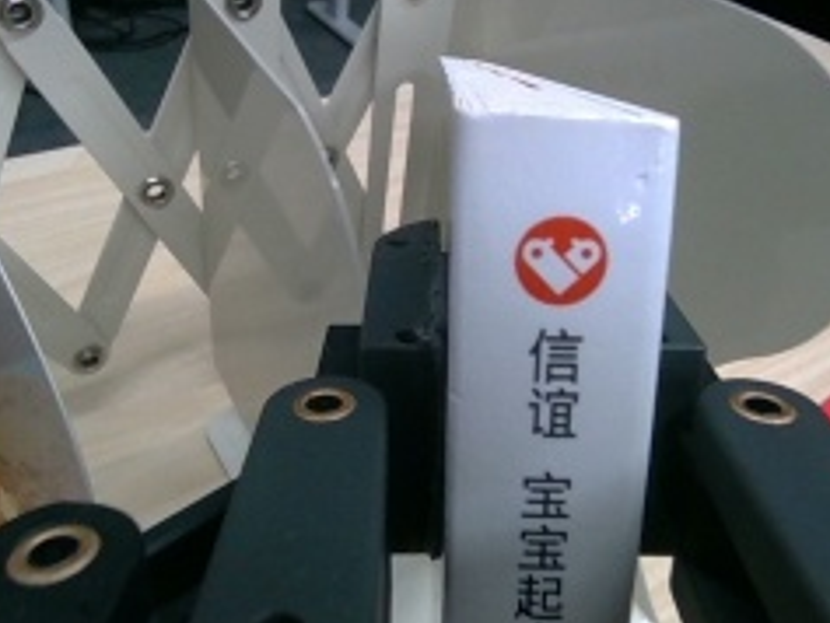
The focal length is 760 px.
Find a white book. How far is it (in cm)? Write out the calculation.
Location: (562, 152)
Edges: (450, 357), (656, 357)
Size in pixels = 656 - 450 = 206 px
True size: about 1.8 cm
Depth = focal length * true size / size in pixels = 760 * 1.8 / 206 = 6.6 cm
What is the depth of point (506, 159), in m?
0.063
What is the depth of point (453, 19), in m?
0.217
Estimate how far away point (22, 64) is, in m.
0.172
